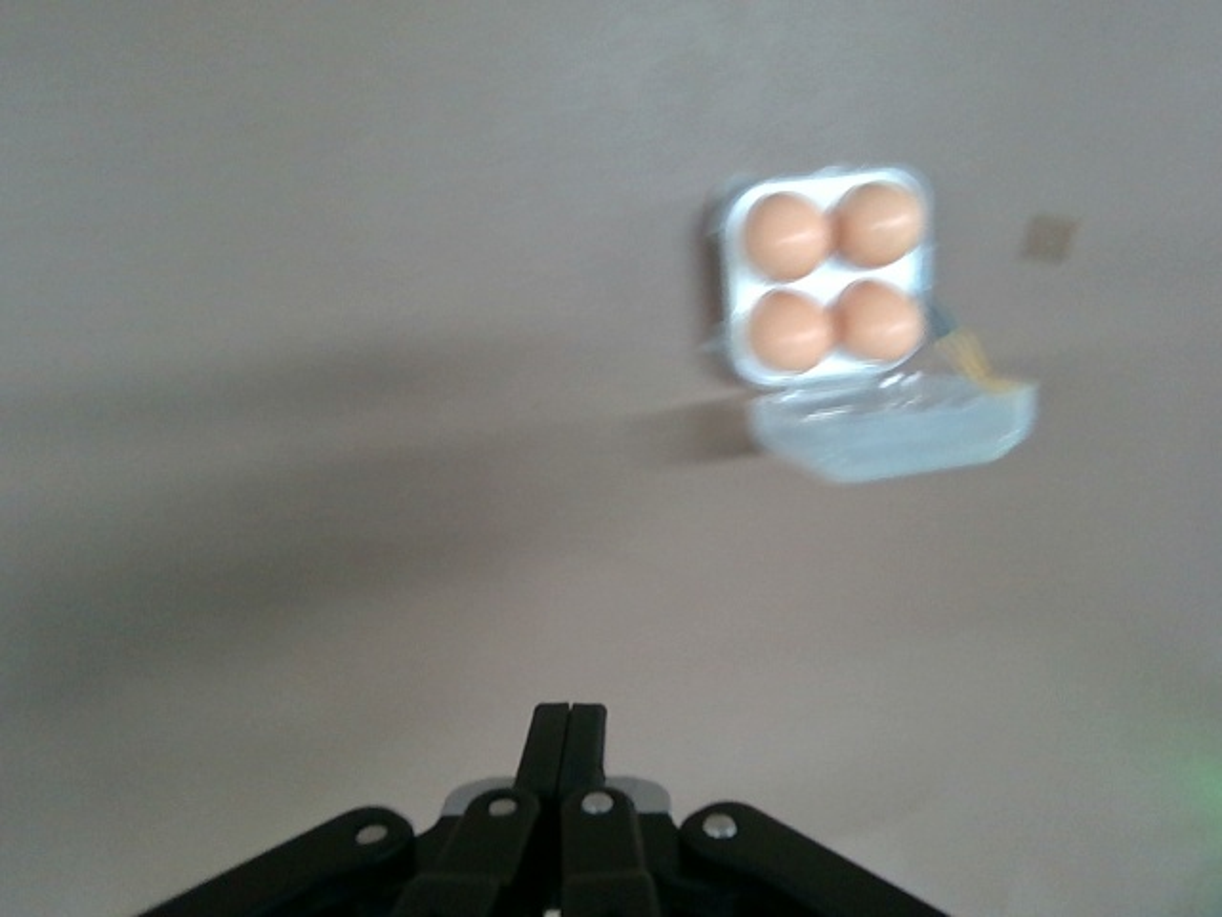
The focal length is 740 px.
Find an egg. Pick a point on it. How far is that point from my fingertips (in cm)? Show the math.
Where the fingertips would meet: at (570, 746), depth ≈ 16.4 cm
Egg: at (787, 230), depth ≈ 34.4 cm
Ahead = object depth − fingertip depth = 34.4 − 16.4 = 18.0 cm
Right of the fingertips ≈ 9.0 cm
Down from the fingertips ≈ -17.2 cm
Straight-line distance = √(ahead² + right² + down²) = √(18.0² + 9.0² + (-17.2)²) = 26.5 cm
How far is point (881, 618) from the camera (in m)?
0.478
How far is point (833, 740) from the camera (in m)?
0.504
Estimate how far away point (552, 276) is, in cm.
37.6
